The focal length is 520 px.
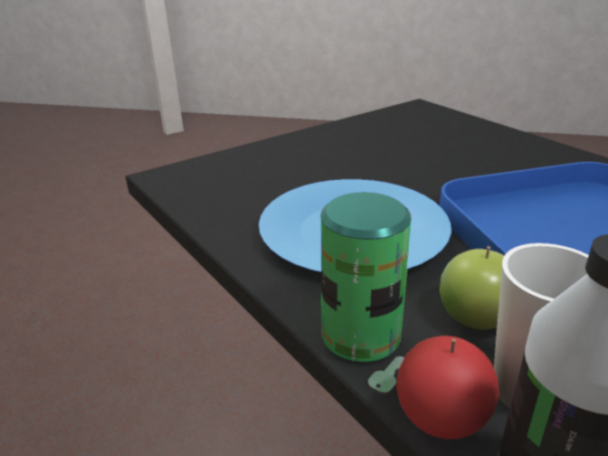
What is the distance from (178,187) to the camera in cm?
69.7

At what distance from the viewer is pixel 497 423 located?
35.9 centimetres

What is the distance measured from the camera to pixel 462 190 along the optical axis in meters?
0.64

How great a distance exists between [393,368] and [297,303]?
0.377 ft

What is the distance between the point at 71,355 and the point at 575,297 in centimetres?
155.9

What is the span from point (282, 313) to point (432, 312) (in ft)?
0.44

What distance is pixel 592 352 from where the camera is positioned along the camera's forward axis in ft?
0.76

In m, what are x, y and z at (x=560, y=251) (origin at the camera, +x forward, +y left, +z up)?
(0.354, -0.177, -0.016)

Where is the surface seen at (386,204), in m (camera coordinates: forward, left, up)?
(0.385, -0.061, 0.018)

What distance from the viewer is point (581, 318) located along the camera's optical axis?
238 mm

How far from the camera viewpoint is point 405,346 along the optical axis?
0.43 m

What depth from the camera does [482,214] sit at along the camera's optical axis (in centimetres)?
60.8

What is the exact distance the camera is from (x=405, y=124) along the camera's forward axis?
0.89 meters

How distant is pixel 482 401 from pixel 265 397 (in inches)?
44.45

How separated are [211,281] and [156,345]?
32.9 centimetres

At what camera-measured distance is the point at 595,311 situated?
0.765 ft

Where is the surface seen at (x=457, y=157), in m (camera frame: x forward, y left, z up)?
(0.762, -0.226, 0.103)
